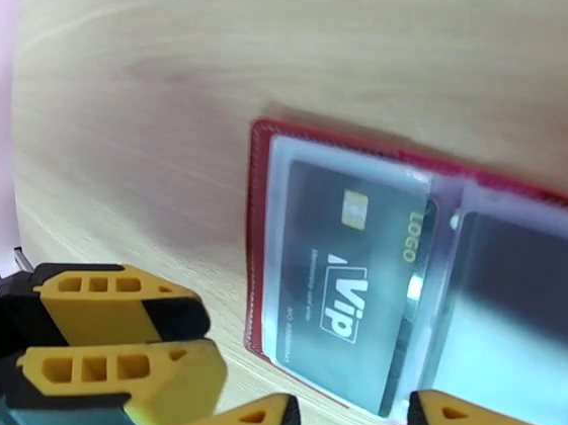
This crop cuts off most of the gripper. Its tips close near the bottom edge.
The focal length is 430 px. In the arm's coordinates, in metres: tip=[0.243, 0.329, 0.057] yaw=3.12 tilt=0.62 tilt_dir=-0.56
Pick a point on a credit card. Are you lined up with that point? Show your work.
Credit card: pixel (357, 236)
Spot straight below the gripper: (431, 335)
Gap right in the picture ≈ -0.026 m
Gap up in the picture ≈ 0.028 m
Picture right, in the arm's axes = (cos(yaw), sin(yaw)) = (cos(3.12), sin(3.12)) = (-1.000, 0.022)
Picture up, in the arm's axes = (-sin(yaw), cos(yaw)) = (-0.022, -1.000)
Move = gap right × picture right + gap up × picture up = -0.026 × (-1.000, 0.022) + 0.028 × (-0.022, -1.000) = (0.025, -0.029) m
Goal = tip + move = (0.243, 0.329) + (0.025, -0.029) = (0.268, 0.300) m
Distance to move = √(0.025² + (-0.029)²) = 0.038 m
Lined up (within 0.02 m)? 0.038 ≥ 0.02, so no
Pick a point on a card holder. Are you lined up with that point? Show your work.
Card holder: pixel (408, 270)
Spot straight below the gripper: (431, 335)
Gap right in the picture ≈ -0.008 m
Gap up in the picture ≈ 0.020 m
Picture right, in the arm's axes = (cos(yaw), sin(yaw)) = (cos(3.12), sin(3.12)) = (-1.000, 0.022)
Picture up, in the arm's axes = (-sin(yaw), cos(yaw)) = (-0.022, -1.000)
Move = gap right × picture right + gap up × picture up = -0.008 × (-1.000, 0.022) + 0.020 × (-0.022, -1.000) = (0.008, -0.020) m
Goal = tip + move = (0.243, 0.329) + (0.008, -0.020) = (0.251, 0.309) m
Distance to move = √(0.008² + (-0.020)²) = 0.022 m
Lined up (within 0.02 m)? 0.022 ≥ 0.02, so no
